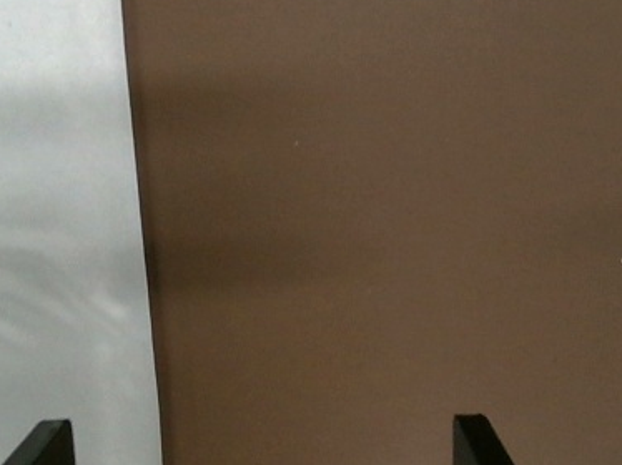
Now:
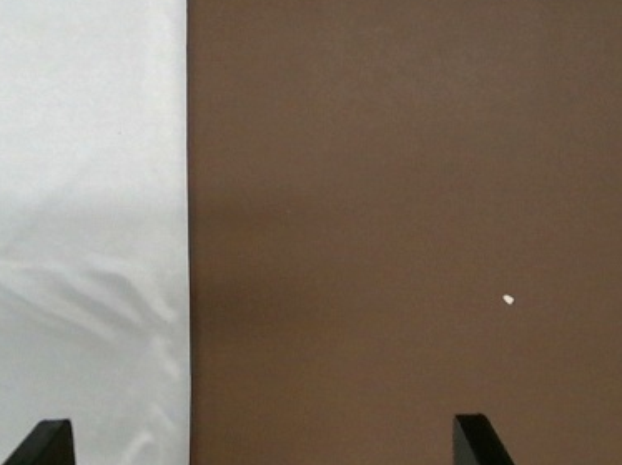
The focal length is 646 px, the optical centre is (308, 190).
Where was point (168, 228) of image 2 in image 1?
[105, 178]
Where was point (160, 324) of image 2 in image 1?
[105, 323]
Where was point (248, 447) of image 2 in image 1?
out of view
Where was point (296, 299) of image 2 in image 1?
[312, 279]
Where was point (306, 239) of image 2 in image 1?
[326, 188]
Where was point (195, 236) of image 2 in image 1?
[149, 189]
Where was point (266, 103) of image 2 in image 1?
out of view
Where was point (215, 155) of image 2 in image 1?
[172, 57]
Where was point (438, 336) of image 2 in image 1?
[525, 324]
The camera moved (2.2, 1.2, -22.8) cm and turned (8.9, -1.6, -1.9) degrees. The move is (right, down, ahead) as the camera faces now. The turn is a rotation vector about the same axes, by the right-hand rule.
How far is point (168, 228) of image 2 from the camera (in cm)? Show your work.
Match in image 1: (105, 178)
Lens distortion: small
Without the rotation = (105, 178) rotated by (-8.9, 1.6, 1.9) degrees = (122, 272)
Disparity in x = 122 − 168 = -46 px
Pixels from centre = 122 − 308 = -186 px
Depth = (focal length × move right − pixels from centre × move ahead) ÷ disparity = (646 × 2.2 − (-186) × (-22.8)) ÷ (-46) = (1421.2 − 4240.8) ÷ (-46) = -2819.6 ÷ (-46) = 61.3 cm
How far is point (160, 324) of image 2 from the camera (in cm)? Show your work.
Match in image 1: (105, 323)
Lens distortion: small
Without the rotation = (105, 323) rotated by (-8.9, 1.6, 1.9) degrees = (110, 423)
Disparity in y = 423 − 324 = 99 px
Pixels from centre = 423 − 190 = 233 px
Depth = (focal length × move down − pixels from centre × move ahead) ÷ disparity = (646 × 1.2 − 233 × (-22.8)) ÷ 99 = (775.2 − (-5312.4)) ÷ 99 = 6087.6 ÷ 99 = 61.5 cm
